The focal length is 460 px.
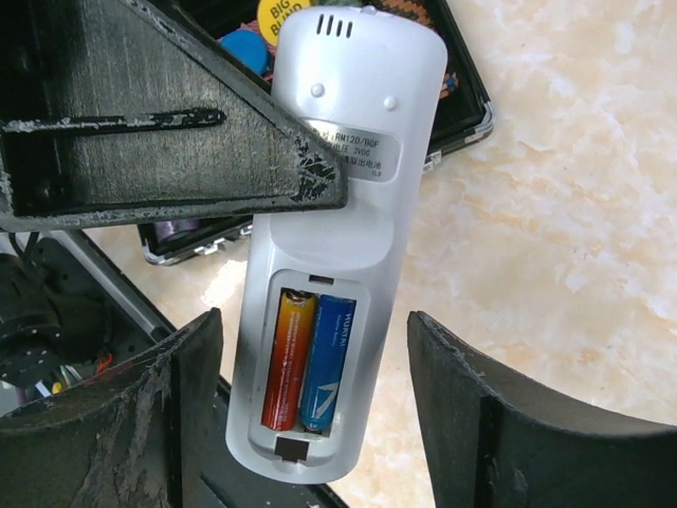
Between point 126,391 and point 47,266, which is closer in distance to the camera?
point 126,391

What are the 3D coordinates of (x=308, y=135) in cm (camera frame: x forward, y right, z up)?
(10.8, -0.7, 2.8)

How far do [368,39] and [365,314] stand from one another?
7.1cm

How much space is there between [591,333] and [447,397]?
283mm

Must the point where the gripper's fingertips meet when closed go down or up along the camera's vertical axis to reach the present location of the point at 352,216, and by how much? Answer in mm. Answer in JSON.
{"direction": "up", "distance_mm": 31}

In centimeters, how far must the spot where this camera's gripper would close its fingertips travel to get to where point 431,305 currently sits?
22.8

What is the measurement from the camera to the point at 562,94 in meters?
0.36

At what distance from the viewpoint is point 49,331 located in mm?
313

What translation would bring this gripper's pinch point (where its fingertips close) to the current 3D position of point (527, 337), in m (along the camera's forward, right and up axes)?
(0.195, 0.149, -0.040)

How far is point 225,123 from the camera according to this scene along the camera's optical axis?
0.353 feet

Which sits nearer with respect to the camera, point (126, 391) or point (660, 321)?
point (126, 391)

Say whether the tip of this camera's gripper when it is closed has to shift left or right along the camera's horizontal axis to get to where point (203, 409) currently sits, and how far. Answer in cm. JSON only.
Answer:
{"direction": "left", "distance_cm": 2.8}

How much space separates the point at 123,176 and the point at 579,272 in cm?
32.7

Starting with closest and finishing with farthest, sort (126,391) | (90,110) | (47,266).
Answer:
(126,391)
(90,110)
(47,266)

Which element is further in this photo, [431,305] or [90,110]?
[431,305]

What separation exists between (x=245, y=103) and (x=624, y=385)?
339 millimetres

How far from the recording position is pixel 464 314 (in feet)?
1.16

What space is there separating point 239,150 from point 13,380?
0.31m

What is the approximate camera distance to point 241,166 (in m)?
0.11

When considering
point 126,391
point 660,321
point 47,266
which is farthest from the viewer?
point 47,266

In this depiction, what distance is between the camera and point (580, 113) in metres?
0.35

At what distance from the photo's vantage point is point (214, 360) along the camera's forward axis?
5.21 inches

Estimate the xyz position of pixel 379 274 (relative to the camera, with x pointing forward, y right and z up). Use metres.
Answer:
(0.125, 0.011, -0.006)

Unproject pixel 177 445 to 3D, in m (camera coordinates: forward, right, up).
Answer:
(0.099, -0.035, -0.042)

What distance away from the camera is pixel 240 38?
1.278ft

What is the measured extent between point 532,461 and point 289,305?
7.7cm

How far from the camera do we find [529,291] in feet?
1.14
